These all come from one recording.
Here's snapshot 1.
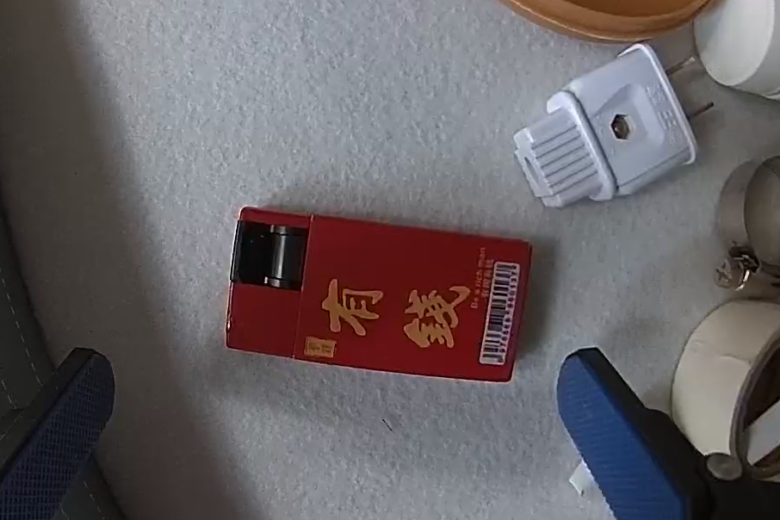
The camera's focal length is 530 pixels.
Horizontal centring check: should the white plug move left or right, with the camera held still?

left

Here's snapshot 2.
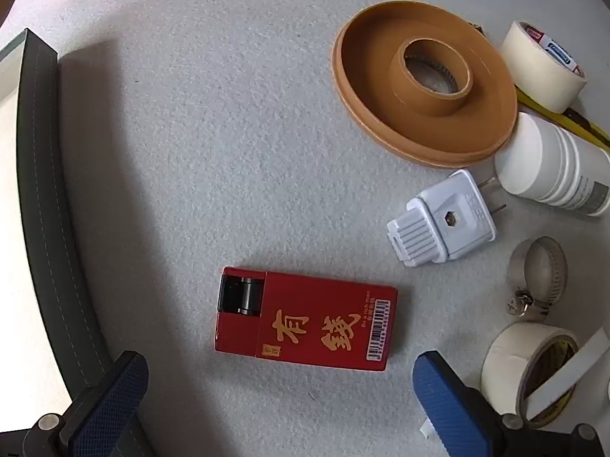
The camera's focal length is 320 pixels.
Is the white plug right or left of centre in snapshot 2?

right

